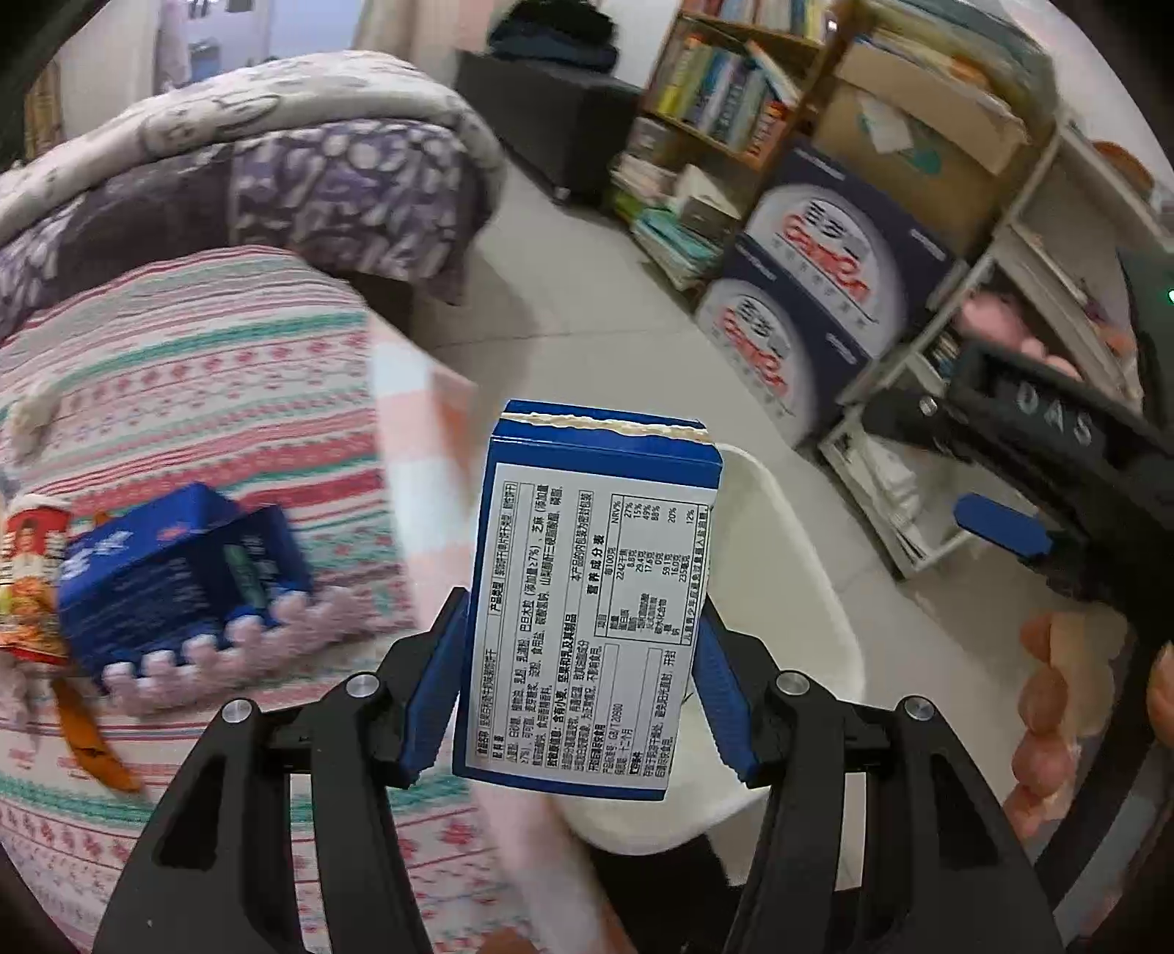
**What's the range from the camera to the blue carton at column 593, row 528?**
Roughly 9.9 cm.

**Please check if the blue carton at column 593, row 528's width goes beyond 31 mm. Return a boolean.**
True

